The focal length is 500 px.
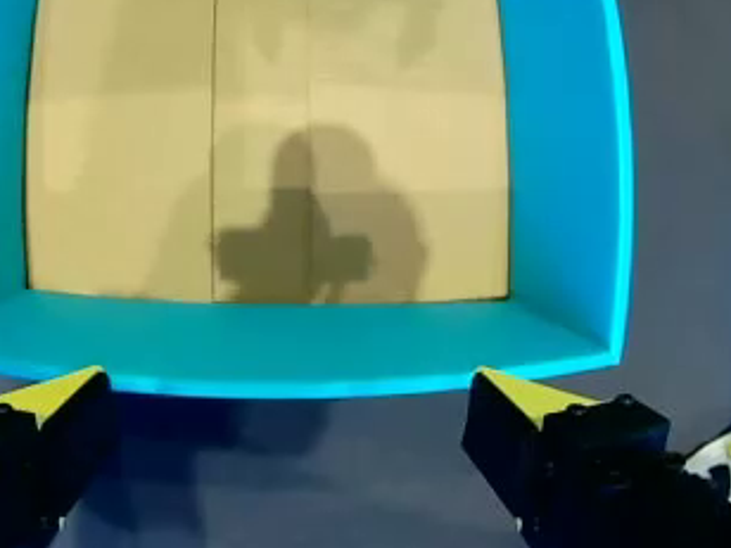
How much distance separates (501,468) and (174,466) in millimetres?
335

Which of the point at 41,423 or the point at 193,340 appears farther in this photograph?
the point at 193,340

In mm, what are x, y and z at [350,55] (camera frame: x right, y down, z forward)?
(-8, -150, 323)

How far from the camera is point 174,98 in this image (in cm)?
30.9

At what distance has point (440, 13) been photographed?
0.33m

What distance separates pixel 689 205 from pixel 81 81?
51.8 cm

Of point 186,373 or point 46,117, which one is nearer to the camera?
point 186,373

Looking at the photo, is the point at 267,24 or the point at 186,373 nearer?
the point at 186,373

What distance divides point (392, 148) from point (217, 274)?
0.15 metres

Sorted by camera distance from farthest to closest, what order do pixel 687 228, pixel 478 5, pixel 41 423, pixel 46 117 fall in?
pixel 687 228 > pixel 478 5 > pixel 46 117 > pixel 41 423

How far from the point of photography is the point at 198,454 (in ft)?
1.18

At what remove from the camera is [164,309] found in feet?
1.03

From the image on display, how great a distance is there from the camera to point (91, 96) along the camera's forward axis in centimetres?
29.8

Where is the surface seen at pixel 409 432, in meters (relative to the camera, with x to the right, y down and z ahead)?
(0.037, 0.125, 0.382)

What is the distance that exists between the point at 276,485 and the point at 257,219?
21.2 cm

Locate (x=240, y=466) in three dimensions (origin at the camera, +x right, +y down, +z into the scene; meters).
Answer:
(-0.091, 0.154, 0.367)

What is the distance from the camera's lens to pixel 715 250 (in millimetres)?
407

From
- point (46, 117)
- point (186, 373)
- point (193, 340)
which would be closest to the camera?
point (186, 373)

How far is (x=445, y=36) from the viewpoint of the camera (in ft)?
1.09

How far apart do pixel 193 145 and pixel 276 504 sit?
28.7cm

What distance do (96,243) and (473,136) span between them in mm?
281

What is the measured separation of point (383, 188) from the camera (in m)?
0.34

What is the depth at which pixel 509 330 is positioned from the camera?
287 mm
